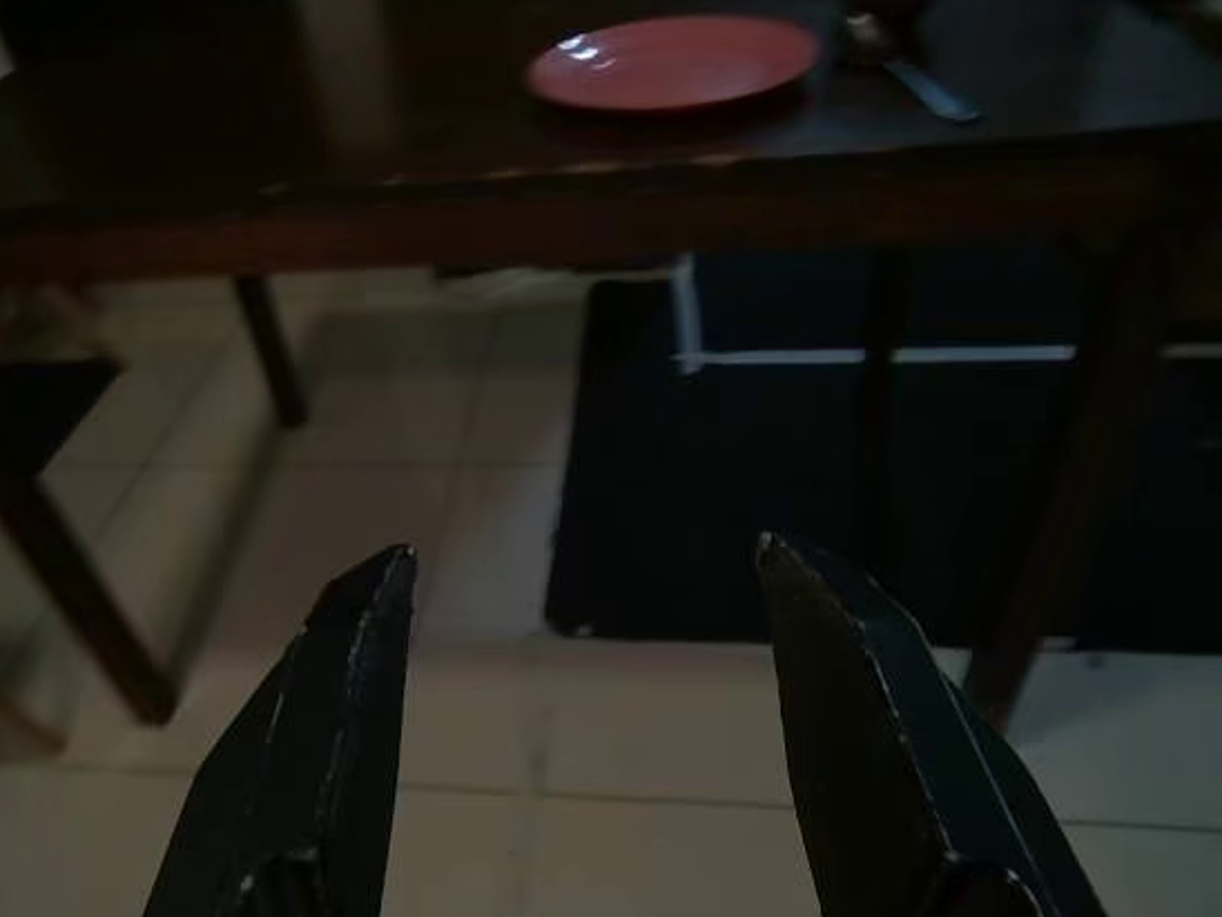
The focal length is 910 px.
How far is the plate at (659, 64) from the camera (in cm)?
60.8
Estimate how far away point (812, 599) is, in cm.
9.5
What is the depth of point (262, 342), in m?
1.335
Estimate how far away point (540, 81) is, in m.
0.627
